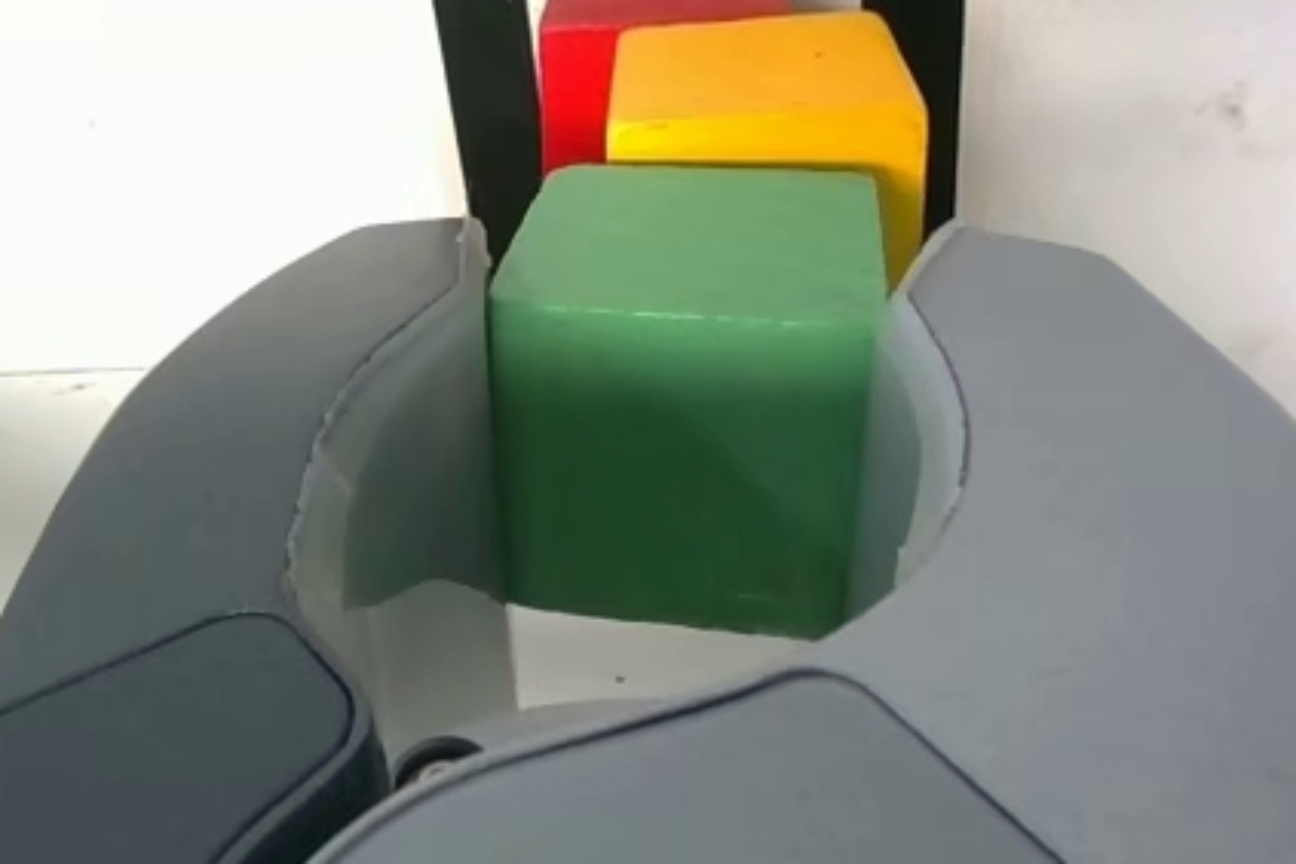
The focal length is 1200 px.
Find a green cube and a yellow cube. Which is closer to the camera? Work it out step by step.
Green cube: at (687, 310), depth ≈ 11.2 cm
Yellow cube: at (810, 87), depth ≈ 15.1 cm
Depths: 11.2 < 15.1
Closer to the camera: green cube
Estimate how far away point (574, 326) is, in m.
0.11
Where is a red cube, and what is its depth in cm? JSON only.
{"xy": [605, 1], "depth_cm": 19.9}
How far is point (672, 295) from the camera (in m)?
0.11
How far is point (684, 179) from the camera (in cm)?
13.8
